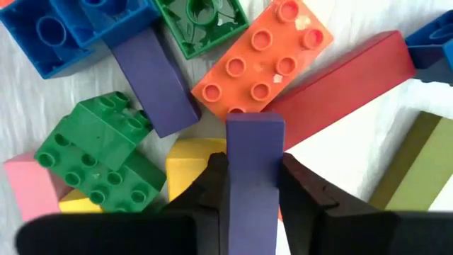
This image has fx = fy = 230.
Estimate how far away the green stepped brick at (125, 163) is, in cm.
11.1
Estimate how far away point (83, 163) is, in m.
0.12
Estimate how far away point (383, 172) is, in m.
0.14
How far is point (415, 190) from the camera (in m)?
0.13
